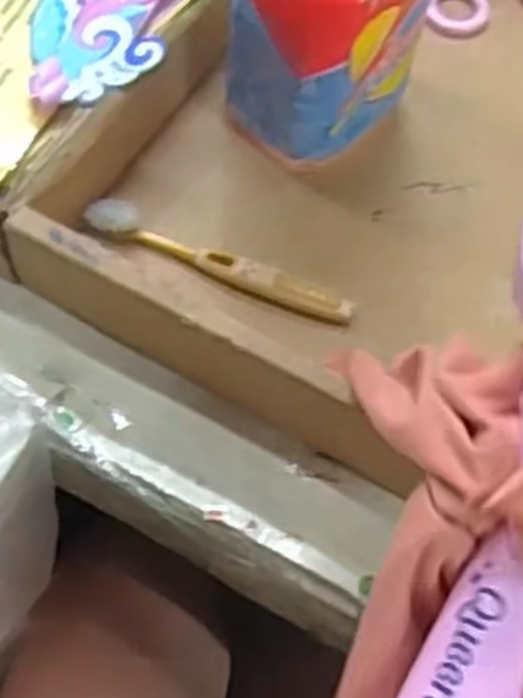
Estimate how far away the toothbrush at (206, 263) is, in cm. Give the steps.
Opposite edges: (86, 208), (353, 316)
Actual size across the line of sight ≈ 14.2 cm
Size in pixels = sqrt((353 - 86)^2 + (316 - 208)^2) = 288 px
Focal length ≈ 960 px
Depth = focal length * actual size / size in pixels = 960 * 14.2 / 288 = 47.3 cm
